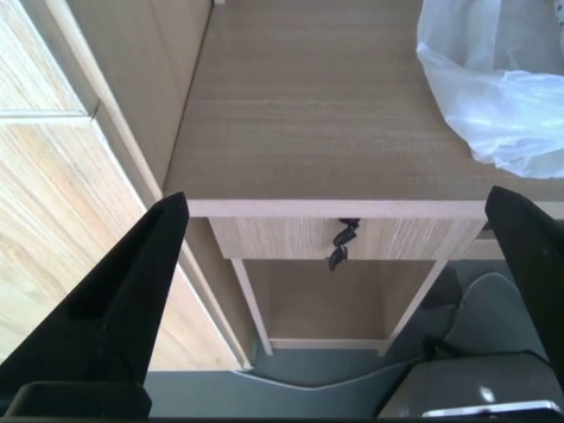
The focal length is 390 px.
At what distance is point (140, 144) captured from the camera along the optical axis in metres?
0.316

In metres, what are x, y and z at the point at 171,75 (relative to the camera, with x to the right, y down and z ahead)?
(-0.106, -0.132, 0.388)

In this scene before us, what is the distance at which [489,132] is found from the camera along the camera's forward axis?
1.115 ft

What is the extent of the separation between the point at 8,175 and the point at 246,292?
382mm

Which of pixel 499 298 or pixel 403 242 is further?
pixel 499 298

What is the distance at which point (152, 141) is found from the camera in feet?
1.123

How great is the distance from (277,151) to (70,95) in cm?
18.8

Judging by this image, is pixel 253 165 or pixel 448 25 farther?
pixel 448 25

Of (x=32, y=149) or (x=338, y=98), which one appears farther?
(x=338, y=98)

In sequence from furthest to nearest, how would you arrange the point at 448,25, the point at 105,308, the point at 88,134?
the point at 448,25, the point at 88,134, the point at 105,308

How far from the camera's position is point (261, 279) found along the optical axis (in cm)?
75.4

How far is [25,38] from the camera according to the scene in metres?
0.218

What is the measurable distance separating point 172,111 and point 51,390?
13.97 inches

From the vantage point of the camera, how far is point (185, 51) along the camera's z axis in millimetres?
435

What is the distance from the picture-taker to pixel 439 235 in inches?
16.84

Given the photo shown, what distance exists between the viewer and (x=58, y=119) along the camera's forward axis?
0.868 feet

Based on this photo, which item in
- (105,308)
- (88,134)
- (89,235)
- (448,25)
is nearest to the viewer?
(105,308)

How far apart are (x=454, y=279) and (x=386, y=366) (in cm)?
30.2

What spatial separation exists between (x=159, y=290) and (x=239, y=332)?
0.679 meters

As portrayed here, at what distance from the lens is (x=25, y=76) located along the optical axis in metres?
0.238

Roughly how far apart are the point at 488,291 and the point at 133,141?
39.10 inches

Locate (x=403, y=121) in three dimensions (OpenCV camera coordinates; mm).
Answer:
(127, -93, 406)

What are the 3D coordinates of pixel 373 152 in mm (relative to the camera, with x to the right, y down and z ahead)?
(90, -57, 383)
